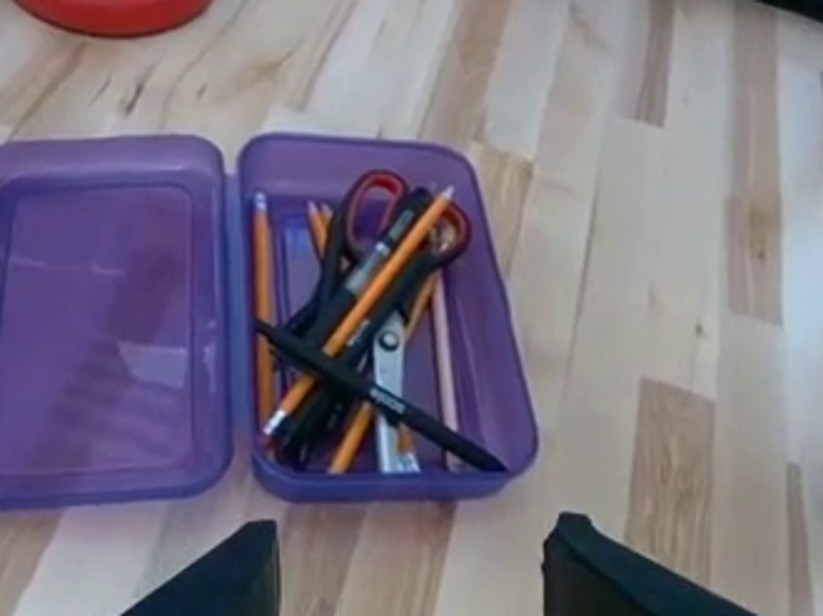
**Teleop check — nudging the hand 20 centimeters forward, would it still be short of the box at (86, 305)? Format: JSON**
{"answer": true}

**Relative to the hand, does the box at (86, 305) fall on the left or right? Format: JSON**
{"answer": "left"}

